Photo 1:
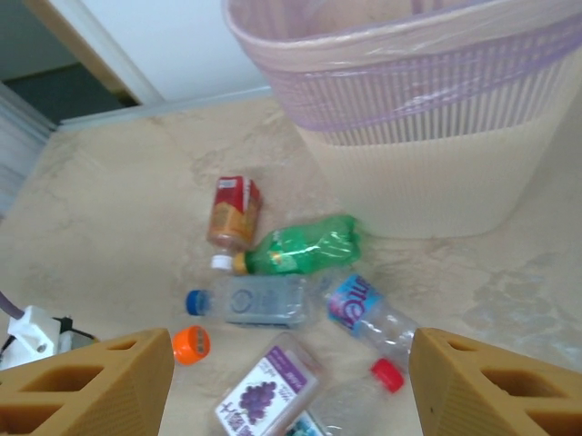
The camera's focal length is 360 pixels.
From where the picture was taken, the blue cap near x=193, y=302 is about 0.445 m away.
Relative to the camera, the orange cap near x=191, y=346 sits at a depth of 0.303 m.
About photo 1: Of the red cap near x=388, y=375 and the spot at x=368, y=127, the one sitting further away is the red cap near x=388, y=375.
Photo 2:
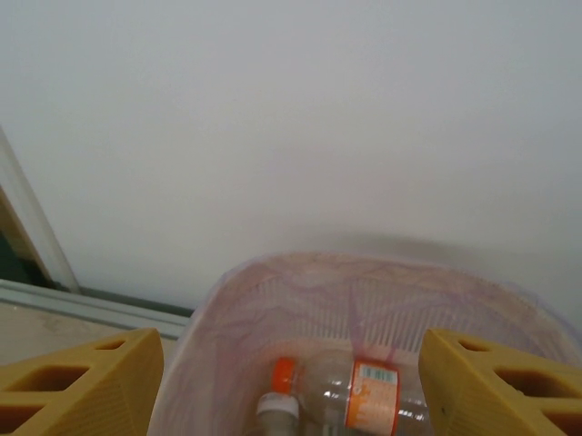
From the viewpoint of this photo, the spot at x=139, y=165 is 0.520 m away.
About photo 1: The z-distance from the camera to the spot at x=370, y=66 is 0.195 m.
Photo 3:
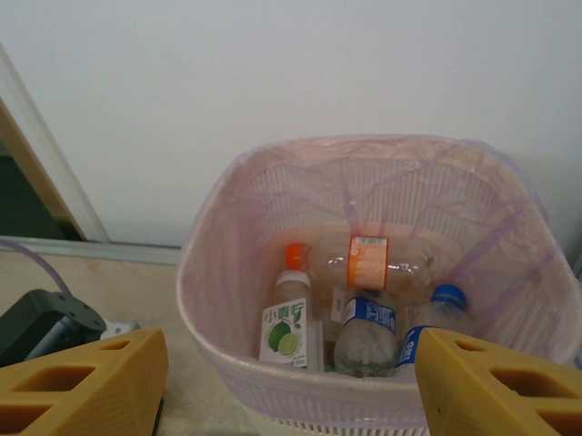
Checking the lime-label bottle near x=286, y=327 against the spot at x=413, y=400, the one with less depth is the spot at x=413, y=400.
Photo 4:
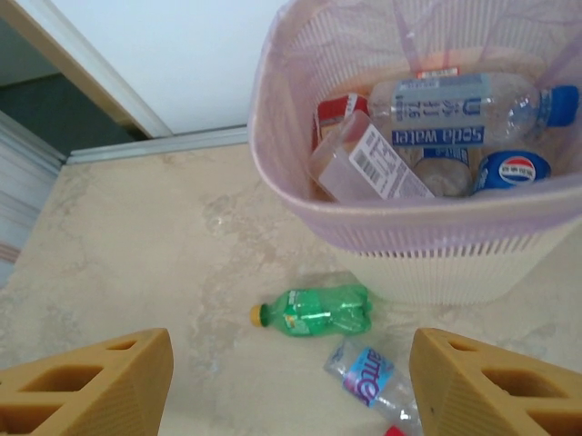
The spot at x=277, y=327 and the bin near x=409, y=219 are 0.316 m apart.
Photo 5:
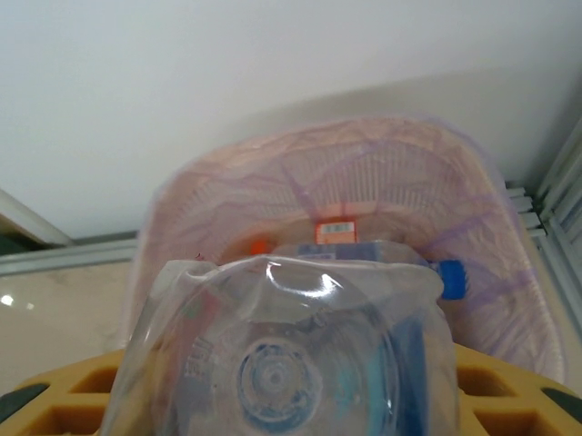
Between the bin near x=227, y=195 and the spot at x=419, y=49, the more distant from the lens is the spot at x=419, y=49.
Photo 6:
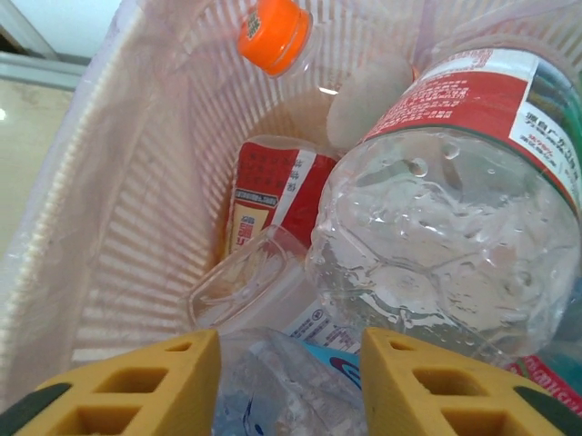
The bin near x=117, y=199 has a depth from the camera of 0.120 m.
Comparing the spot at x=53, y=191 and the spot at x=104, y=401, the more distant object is the spot at x=53, y=191.
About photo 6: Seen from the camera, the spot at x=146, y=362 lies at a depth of 0.072 m.
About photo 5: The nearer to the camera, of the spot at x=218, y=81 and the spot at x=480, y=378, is the spot at x=480, y=378.
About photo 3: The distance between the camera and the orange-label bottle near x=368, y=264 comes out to 0.380 m.
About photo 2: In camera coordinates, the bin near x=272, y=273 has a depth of 0.294 m.
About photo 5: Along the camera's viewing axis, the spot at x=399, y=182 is 0.323 m out.
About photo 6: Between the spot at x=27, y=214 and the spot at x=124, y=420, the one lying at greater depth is the spot at x=27, y=214.
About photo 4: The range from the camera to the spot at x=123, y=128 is 0.873 m.
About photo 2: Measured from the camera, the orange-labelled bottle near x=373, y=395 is 0.309 m away.
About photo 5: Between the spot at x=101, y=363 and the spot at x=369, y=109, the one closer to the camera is the spot at x=101, y=363.
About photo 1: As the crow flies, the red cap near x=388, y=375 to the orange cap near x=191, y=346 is 0.187 m.
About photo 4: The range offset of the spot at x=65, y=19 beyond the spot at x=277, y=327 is 0.152 m.
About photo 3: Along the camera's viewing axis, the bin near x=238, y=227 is 0.339 m out.
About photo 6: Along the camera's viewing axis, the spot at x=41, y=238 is 0.095 m out.
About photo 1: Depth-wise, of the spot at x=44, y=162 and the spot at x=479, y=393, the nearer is the spot at x=479, y=393.
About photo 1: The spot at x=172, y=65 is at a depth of 0.761 m.
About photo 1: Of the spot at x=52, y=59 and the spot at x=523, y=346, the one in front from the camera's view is the spot at x=523, y=346.
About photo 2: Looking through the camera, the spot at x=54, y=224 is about 0.654 m away.
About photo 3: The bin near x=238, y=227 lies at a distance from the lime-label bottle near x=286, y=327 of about 0.117 m.
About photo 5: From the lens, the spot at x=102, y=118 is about 0.503 m away.
